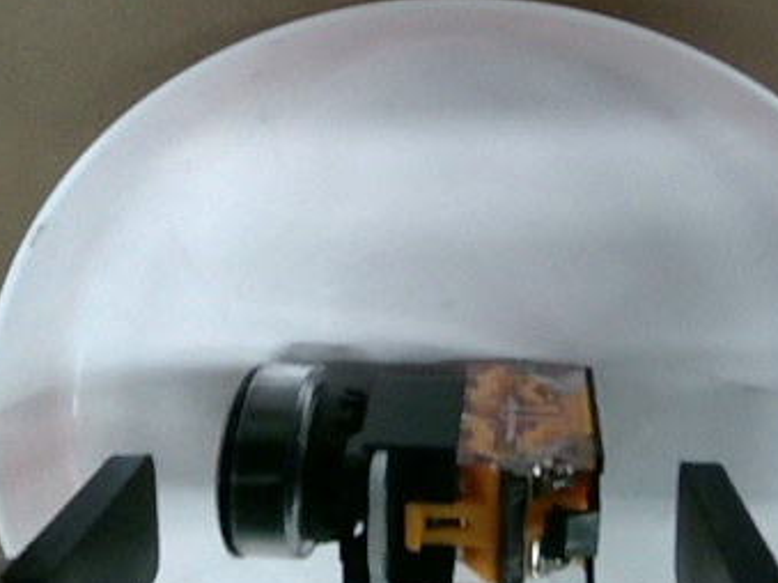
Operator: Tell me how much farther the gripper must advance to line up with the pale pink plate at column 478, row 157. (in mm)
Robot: Moving straight along its axis, the tool tip reaches the level of the pale pink plate at column 478, row 157 after 10 mm.
